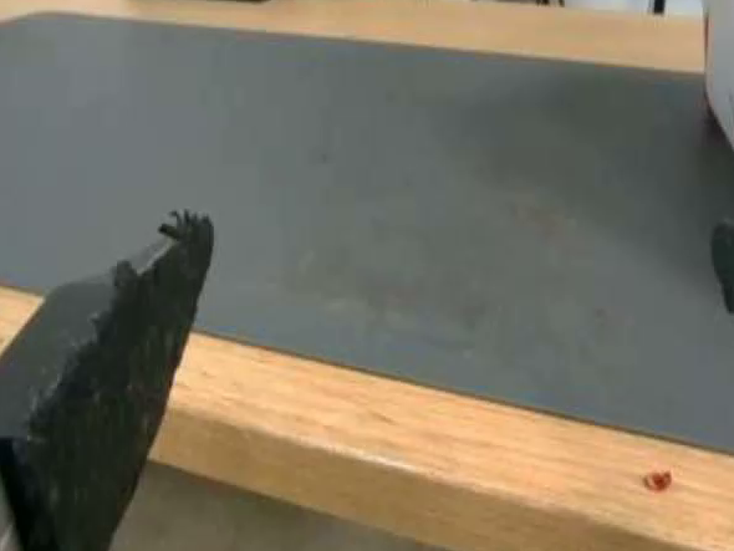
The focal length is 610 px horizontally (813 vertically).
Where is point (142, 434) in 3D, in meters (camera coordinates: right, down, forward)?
(-0.036, 0.019, 0.102)

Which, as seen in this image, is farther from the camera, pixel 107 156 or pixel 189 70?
pixel 189 70

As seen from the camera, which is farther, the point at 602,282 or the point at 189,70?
the point at 189,70

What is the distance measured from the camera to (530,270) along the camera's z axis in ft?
0.926

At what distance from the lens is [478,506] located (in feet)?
0.664

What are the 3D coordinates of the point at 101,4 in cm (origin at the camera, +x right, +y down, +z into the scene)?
(-32.6, -25.3, 76.4)

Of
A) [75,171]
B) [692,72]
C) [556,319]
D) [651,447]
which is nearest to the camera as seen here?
[651,447]

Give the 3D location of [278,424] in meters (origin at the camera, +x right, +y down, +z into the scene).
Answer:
(-0.031, 0.040, 0.223)

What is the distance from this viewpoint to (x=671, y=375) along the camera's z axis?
22.8 centimetres

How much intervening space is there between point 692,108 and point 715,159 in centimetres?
9.0

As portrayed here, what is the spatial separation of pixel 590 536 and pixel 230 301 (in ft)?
0.537

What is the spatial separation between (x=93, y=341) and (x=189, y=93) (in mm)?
425

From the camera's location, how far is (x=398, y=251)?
0.299 meters

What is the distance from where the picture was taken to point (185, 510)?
4.215 feet

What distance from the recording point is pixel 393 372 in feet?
0.774

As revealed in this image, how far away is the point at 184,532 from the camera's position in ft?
4.093

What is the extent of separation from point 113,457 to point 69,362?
0.015 meters

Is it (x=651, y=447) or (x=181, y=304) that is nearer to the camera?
(x=181, y=304)

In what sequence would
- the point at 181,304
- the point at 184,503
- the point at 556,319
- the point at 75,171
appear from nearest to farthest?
1. the point at 181,304
2. the point at 556,319
3. the point at 75,171
4. the point at 184,503

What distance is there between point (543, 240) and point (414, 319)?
0.283ft

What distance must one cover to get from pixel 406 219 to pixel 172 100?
0.780ft

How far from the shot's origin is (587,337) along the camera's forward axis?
246mm

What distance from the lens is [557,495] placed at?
0.642ft
